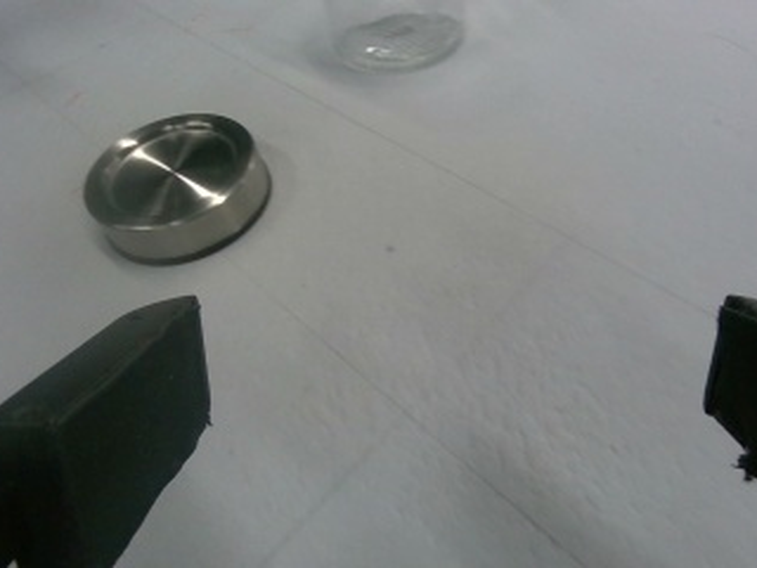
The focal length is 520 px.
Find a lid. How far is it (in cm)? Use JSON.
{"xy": [178, 185], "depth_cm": 20.9}
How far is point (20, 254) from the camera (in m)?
0.22
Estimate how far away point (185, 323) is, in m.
0.08
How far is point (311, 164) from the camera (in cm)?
23.6
